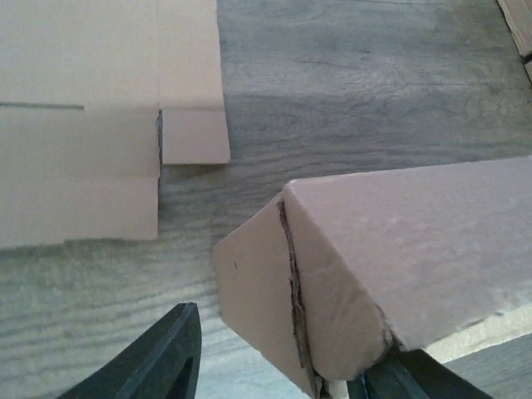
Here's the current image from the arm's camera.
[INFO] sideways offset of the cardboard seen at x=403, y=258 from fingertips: 1.4 in to the right
